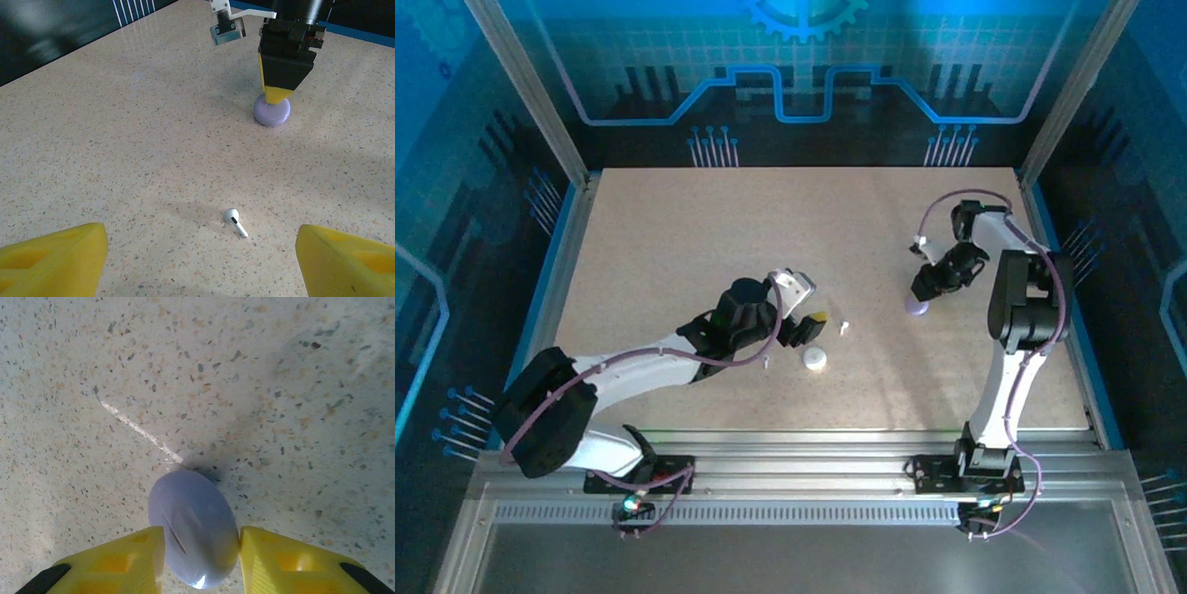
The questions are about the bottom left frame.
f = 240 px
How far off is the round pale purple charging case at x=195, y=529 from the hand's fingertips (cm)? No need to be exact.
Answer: 1
